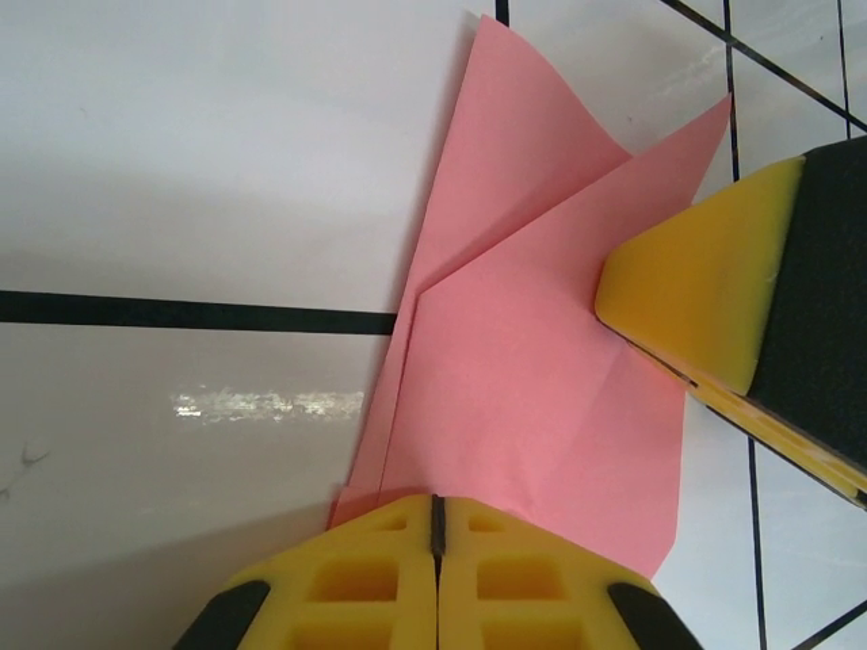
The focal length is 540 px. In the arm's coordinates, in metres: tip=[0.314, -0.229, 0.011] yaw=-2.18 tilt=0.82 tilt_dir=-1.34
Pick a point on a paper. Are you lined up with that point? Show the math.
Paper: at (512, 405)
Spot straight below the gripper: (424, 518)
Error right in the picture ≈ 0.021 m
Error up in the picture ≈ 0.019 m
Picture right, in the arm's axes = (cos(yaw), sin(yaw)) = (cos(-2.18), sin(-2.18)) = (-0.572, -0.820)
Picture up, in the arm's axes = (-sin(yaw), cos(yaw)) = (0.820, -0.572)
Move = error right × picture right + error up × picture up = 0.021 × (-0.572, -0.820) + 0.019 × (0.820, -0.572) = (0.004, -0.028) m
New position = tip + move = (0.314, -0.229) + (0.004, -0.028) = (0.318, -0.257) m
Distance to move = √(0.004² + (-0.028)²) = 0.028 m
Lined up (within 0.02 m)? 0.028 ≥ 0.02, so no
